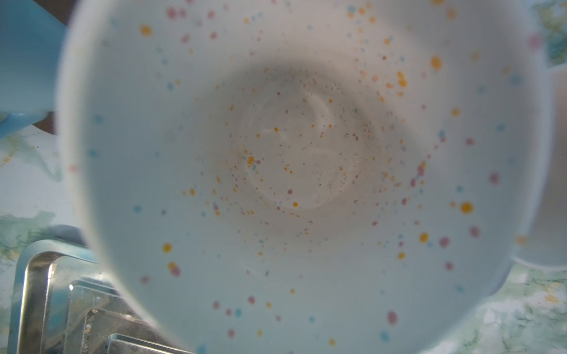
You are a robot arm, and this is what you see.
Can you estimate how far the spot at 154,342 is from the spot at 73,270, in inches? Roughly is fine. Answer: 4 inches.
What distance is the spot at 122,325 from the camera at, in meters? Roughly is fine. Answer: 0.20 meters.
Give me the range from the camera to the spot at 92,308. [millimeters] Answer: 196 millimeters.
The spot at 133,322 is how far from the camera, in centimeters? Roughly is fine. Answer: 20 centimeters.
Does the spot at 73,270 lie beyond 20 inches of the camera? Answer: No.
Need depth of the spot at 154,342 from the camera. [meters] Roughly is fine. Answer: 0.20 meters.
